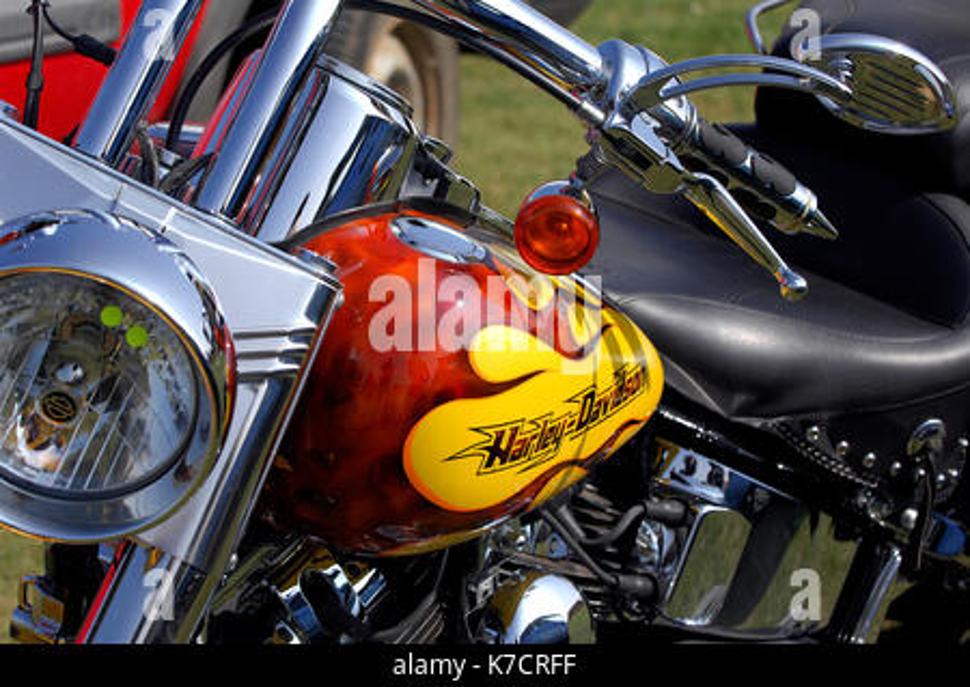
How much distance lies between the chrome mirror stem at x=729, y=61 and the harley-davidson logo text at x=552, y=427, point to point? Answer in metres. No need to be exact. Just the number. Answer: 0.4
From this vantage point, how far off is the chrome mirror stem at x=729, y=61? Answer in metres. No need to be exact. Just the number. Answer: 1.3
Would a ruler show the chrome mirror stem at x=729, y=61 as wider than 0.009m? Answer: Yes.
